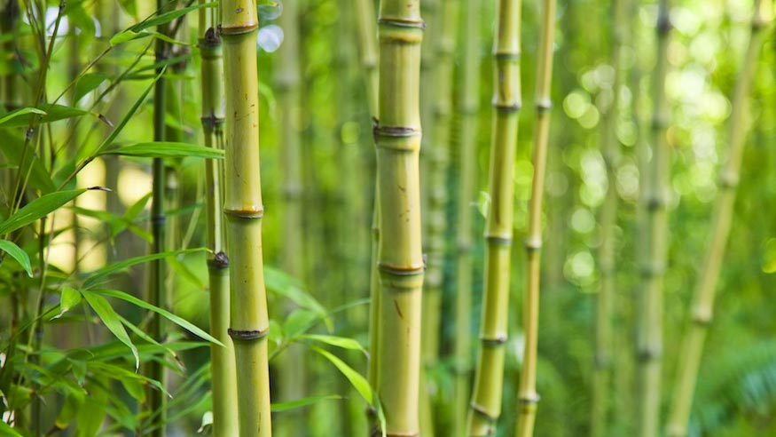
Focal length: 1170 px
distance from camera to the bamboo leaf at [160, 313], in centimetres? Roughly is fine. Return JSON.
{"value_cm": 91}

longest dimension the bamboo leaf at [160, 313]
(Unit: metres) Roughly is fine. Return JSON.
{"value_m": 0.11}

